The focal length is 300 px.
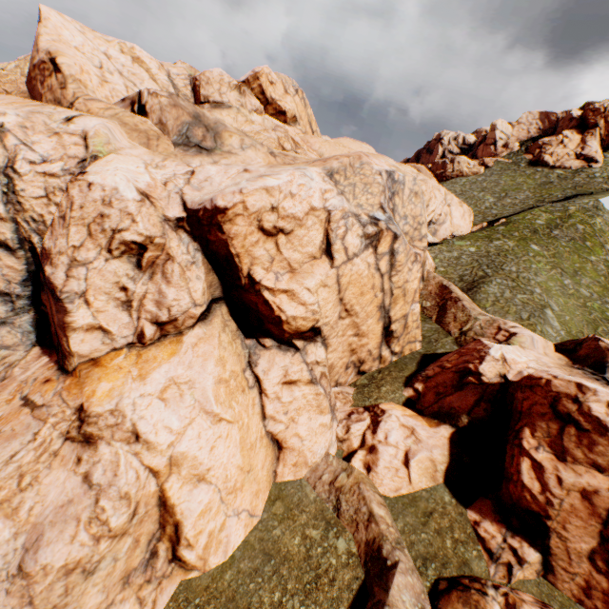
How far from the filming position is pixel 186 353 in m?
15.6

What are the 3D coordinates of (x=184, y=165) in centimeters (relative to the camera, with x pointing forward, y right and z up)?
(2062, -815, 944)

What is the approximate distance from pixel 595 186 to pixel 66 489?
3203 inches

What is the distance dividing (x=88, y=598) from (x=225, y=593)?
4773 millimetres

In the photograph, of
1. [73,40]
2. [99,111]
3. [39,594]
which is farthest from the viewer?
[73,40]

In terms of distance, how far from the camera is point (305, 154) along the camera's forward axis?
102 ft

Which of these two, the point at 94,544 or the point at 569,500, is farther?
the point at 569,500

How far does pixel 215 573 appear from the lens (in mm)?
12680

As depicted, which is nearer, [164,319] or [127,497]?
[127,497]

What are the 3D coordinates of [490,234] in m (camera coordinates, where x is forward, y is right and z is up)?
(41.00, 25.05, 9.42)

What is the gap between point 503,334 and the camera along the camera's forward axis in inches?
974

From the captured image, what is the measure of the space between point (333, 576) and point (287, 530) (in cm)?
263

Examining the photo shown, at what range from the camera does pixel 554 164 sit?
216ft

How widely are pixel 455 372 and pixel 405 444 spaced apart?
6604mm

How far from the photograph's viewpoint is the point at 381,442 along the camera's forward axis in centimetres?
1766

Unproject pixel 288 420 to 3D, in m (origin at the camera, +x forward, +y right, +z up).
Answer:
(17.33, -0.89, -6.58)

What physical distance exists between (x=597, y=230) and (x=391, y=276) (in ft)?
126

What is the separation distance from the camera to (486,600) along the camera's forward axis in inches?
452

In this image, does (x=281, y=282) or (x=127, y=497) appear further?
(x=281, y=282)

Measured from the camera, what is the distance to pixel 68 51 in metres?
23.9

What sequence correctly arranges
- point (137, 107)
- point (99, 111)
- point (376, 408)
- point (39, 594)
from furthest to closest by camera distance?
point (137, 107) > point (99, 111) > point (376, 408) > point (39, 594)

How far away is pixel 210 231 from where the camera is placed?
1598 centimetres

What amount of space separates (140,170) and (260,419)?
1623 cm
